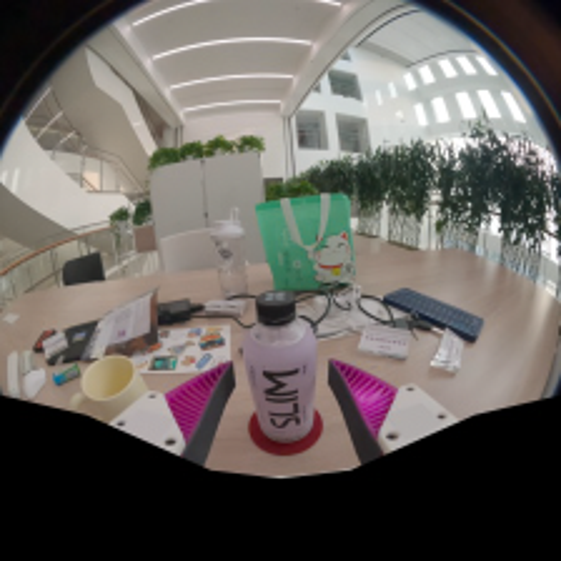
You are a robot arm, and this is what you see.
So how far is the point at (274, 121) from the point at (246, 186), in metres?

5.7 meters.

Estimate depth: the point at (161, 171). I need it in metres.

2.4 meters.

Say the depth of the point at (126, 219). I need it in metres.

2.6 meters.

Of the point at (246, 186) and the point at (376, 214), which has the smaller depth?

The point at (246, 186).

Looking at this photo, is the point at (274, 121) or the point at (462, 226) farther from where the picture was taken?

The point at (274, 121).

